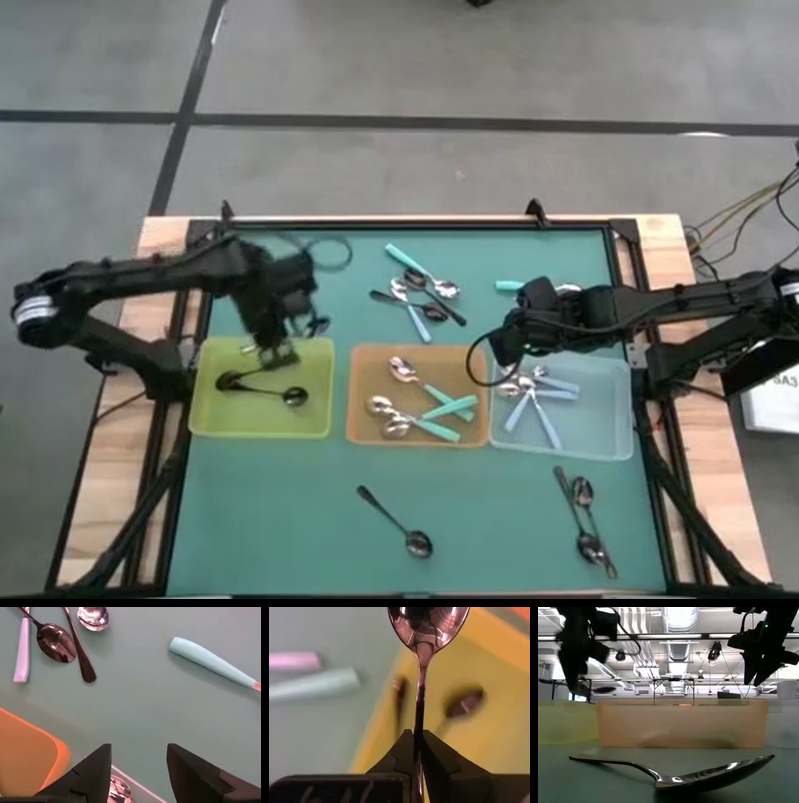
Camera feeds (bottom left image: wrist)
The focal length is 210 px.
hand lateral shift for the teal-handled spoon at (239, 676): right: 0.127 m
TCP vertical move in camera frame for the teal-handled spoon at (239, 676): up
end effector to the teal-handled spoon at (239, 676) axial: 0.154 m
